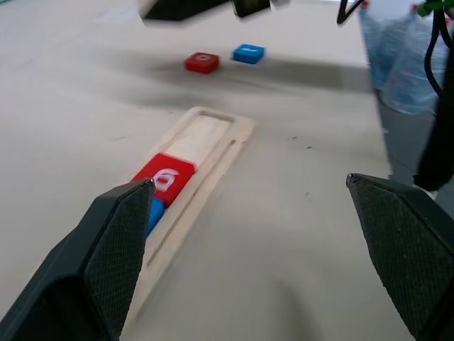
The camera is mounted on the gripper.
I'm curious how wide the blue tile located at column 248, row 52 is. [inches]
Probably around 1.4 inches.
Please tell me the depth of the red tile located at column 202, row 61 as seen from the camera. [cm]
Around 30.5 centimetres.
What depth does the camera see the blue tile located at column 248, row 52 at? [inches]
Roughly 12.5 inches from the viewpoint.
